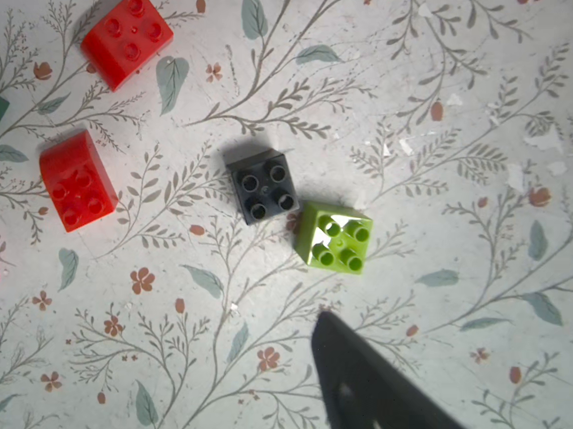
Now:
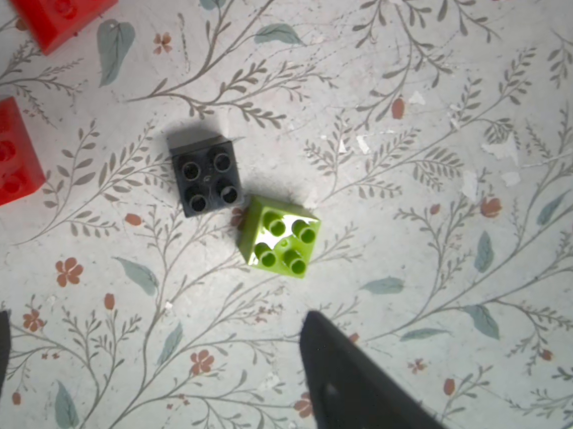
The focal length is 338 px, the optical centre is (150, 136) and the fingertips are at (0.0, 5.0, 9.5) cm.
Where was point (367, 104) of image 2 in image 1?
[406, 109]
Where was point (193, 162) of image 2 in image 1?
[251, 175]
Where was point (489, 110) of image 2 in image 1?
[528, 105]
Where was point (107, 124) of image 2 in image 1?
[169, 147]
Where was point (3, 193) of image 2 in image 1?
[85, 214]
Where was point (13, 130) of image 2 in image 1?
[90, 159]
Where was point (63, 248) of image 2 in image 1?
[136, 260]
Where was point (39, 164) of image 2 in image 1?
[112, 186]
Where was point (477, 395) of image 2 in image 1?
[545, 382]
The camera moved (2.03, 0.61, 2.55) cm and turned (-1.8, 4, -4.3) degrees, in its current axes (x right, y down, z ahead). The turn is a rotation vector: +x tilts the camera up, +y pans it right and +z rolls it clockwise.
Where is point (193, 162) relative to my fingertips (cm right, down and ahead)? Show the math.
Same point in image 1: (251, 175)
Lens distortion: small
Corrected for the turn = (251, 175) rotated by (1.8, -4, 4.3) degrees = (223, 170)
Parallax in x = 223 − 193 = 30 px
Pixels from centre = 223 − 150 = 73 px
Depth = (focal length × move right − pixels from centre × move ahead) ÷ parallax = (338 × 2.03 − 73 × 2.55) ÷ 30 = (686.14 − 186.15) ÷ 30 = 499.99 ÷ 30 = 16.7 cm
Right of the camera = (x − centre x) × depth ÷ focal length = (193 − 150) × 16.7 ÷ 338 = 2.1 cm
Down from the camera = (y − centre y) × depth ÷ focal length = (162 − 136) × 16.7 ÷ 338 = 1.3 cm
From the fingertips = (right, down, depth) − fingertips = (2.1, 1.3, 16.7) − (0.0, 5.0, 9.5) = (2.1, -3.7, 7.2) cm
Between the fingers? no
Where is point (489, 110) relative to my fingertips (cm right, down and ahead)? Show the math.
Same point in image 1: (528, 105)
Lens distortion: small
Corrected for the turn = (528, 105) rotated by (1.8, -4, 4.3) degrees = (481, 123)
Parallax in y = 123 − 110 = 13 px
Pixels from centre = 123 − 136 = -13 px
Depth = (focal length × move down − pixels from centre × move ahead) ÷ parallax = (338 × 0.61 − (-13) × 2.55) ÷ 13 = (206.18 − (-33.15)) ÷ 13 = 239.33 ÷ 13 = 18.4 cm
Right of the camera ≈ 18.6 cm
Down from the camera ≈ -1.3 cm
From the fingertips = (right, down, depth) − fingertips = (18.6, -1.3, 18.4) − (0.0, 5.0, 9.5) = (18.6, -6.3, 8.9) cm
Between the fingers? no
